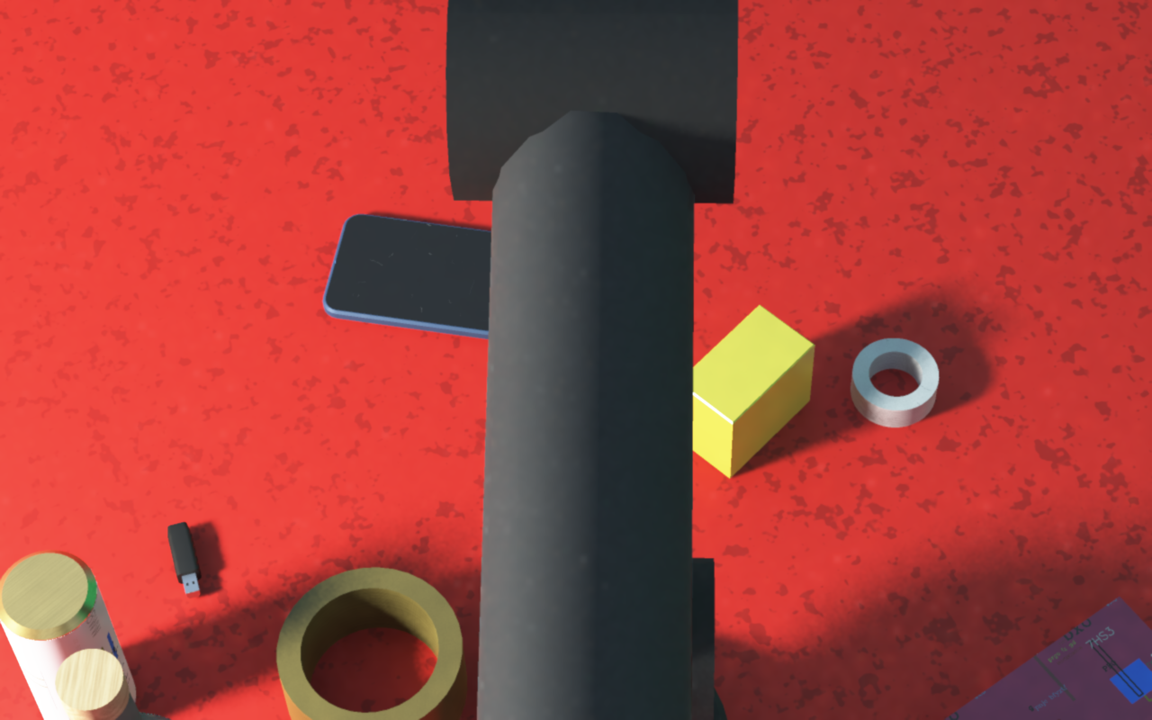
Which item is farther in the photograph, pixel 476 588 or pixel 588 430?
pixel 476 588

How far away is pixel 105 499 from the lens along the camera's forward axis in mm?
1567

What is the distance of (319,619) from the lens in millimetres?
1478

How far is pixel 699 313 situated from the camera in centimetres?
162.9

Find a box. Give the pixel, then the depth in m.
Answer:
(749,389), 1.525 m

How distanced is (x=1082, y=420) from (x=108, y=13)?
694 mm

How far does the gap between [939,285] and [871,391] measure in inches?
4.01

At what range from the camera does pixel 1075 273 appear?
1.639m

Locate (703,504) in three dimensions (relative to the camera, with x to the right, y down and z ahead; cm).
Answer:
(7.5, 8.5, 155.6)

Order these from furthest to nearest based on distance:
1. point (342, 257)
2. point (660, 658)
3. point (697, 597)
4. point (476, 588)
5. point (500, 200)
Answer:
point (342, 257) > point (476, 588) > point (697, 597) > point (500, 200) > point (660, 658)

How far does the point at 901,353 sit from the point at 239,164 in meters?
0.441

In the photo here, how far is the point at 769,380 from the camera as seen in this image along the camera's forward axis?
1.528m

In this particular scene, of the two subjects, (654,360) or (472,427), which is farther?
(472,427)

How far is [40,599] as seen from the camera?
1.381 meters

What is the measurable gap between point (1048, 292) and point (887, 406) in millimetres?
141

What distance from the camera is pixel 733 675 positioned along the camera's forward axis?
149.6 cm

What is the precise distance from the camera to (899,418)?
1574 millimetres

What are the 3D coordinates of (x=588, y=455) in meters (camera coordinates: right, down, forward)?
(0.004, 0.034, 0.939)
